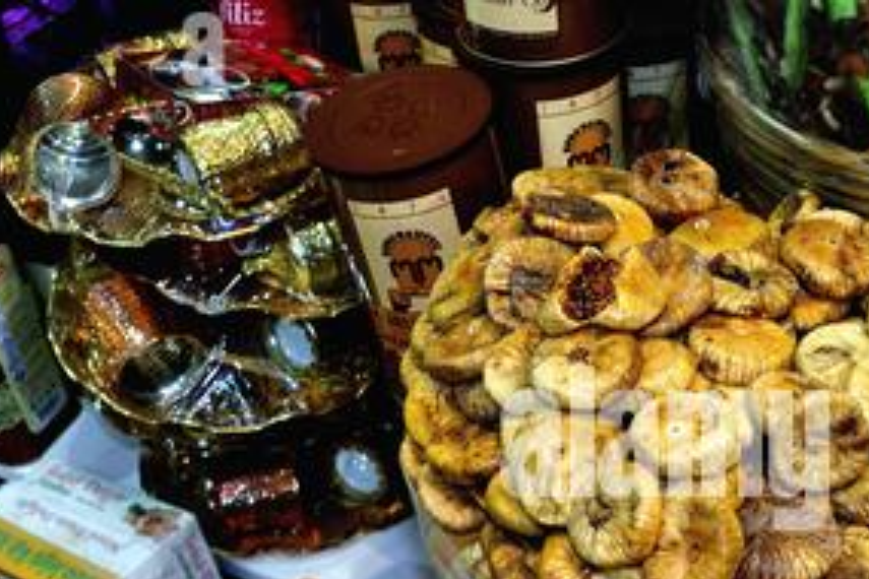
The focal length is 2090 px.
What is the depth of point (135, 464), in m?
1.326
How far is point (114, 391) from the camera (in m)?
1.193
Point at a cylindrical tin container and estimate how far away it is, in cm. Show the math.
Location: (407, 181)
Opposite edges: (394, 367), (416, 68)
Apparent size = sqrt((416 - 394)^2 + (367 - 68)^2) = 300 px
Real size ≈ 15.3 cm
Depth = focal length * real size / apparent size = 2090 * 15.3 / 300 = 106.6 cm
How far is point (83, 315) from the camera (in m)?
1.194
